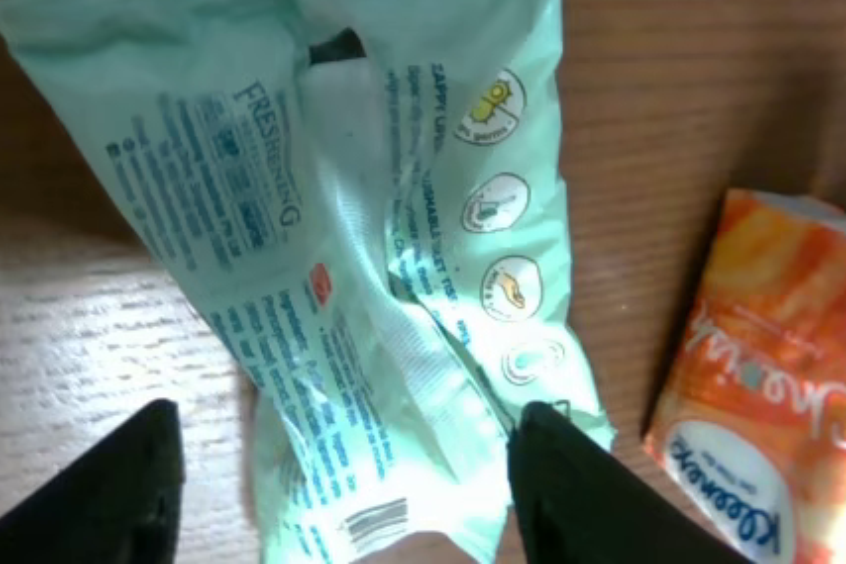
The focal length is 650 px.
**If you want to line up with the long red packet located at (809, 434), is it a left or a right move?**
right

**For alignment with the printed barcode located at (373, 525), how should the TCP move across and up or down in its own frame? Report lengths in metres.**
0.007 to the right, 0.028 down

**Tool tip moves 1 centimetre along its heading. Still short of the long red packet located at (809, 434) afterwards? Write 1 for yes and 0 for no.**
1

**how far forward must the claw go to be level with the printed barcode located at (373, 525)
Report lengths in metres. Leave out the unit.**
0.007

